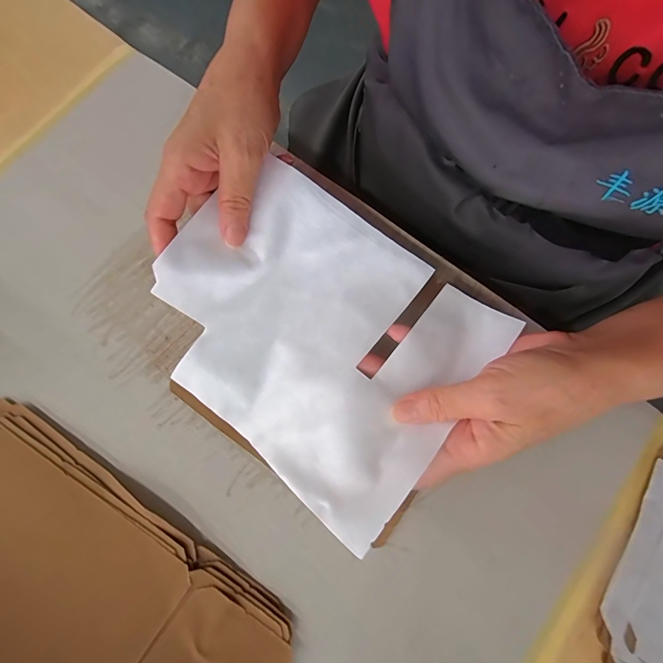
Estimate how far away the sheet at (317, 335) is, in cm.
26.3
